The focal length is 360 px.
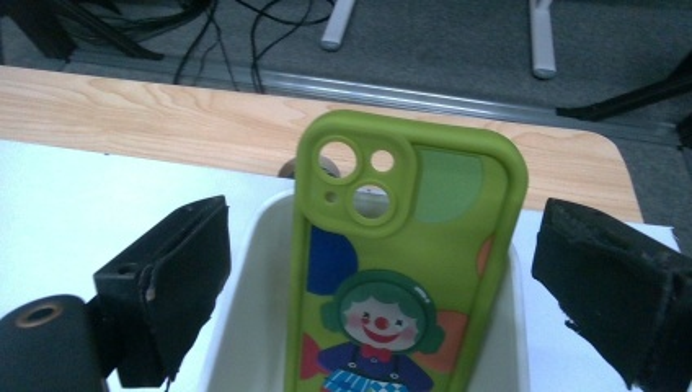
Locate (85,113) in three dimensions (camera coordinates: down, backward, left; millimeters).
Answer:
(-74, -319, 235)

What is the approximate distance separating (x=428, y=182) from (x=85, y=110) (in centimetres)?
34.0

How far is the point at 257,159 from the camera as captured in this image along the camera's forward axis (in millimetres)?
292

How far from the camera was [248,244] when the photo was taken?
12.9 centimetres

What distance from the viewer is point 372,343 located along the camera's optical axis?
0.145m

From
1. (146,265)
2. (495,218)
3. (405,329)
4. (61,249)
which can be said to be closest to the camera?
(146,265)

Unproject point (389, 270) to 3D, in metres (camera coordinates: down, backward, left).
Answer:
(0.028, -0.132, -0.016)

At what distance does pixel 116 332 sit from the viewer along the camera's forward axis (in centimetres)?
6.1

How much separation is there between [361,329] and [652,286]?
0.103 metres

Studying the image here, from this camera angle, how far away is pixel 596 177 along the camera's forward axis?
28.1cm

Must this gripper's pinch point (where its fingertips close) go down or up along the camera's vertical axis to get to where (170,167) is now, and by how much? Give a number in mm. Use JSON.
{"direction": "up", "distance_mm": 27}

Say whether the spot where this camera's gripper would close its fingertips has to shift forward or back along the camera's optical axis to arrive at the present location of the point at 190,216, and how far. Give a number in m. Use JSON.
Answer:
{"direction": "back", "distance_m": 0.035}

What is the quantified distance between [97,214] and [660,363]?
0.949 feet

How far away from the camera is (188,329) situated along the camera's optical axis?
72mm

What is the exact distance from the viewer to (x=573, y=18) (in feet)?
4.497

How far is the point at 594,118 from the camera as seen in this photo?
109.2cm

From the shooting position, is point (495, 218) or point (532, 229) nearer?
point (495, 218)

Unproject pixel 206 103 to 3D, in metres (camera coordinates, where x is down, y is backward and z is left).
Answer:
(-0.083, -0.323, 0.127)

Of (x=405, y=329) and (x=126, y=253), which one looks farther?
(x=405, y=329)

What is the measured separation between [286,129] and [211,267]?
0.240 meters

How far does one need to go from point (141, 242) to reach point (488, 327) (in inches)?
4.58

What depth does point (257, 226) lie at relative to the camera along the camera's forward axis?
132 millimetres

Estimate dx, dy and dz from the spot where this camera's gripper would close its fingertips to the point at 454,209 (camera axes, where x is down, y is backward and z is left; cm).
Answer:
(-0.2, -0.7, -2.8)

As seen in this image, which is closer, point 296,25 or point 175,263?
point 175,263

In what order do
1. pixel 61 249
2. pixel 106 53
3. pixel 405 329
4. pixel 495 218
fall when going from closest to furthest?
pixel 495 218 < pixel 405 329 < pixel 61 249 < pixel 106 53

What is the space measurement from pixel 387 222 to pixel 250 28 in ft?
4.763

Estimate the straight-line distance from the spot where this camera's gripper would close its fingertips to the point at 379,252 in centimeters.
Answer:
2.3
